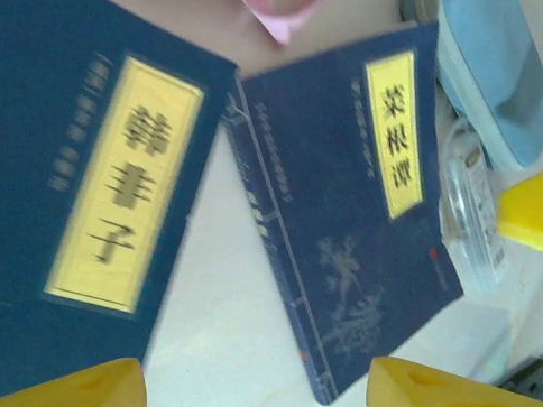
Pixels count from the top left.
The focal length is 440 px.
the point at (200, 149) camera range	17.9 cm
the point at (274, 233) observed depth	22.0 cm
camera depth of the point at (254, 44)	21.8 cm
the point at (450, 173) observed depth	32.0 cm
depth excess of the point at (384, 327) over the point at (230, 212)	6.1 cm
